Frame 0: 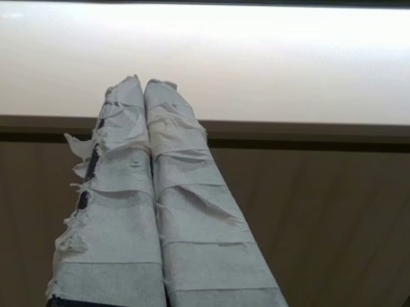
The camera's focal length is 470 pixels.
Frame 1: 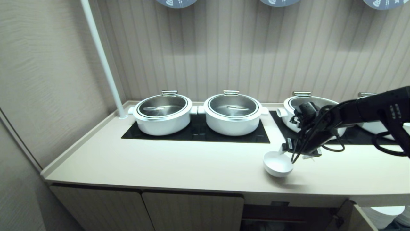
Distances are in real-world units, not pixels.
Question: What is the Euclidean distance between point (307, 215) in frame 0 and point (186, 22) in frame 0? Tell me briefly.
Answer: About 11.5 inches apart.

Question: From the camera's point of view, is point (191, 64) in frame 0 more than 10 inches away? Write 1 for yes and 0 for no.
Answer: 1

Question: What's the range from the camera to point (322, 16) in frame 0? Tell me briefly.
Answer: 27.6 inches from the camera.

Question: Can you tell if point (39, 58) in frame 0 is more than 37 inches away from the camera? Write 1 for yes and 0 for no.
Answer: 0

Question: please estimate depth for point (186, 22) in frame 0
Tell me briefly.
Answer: About 25.6 inches from the camera.

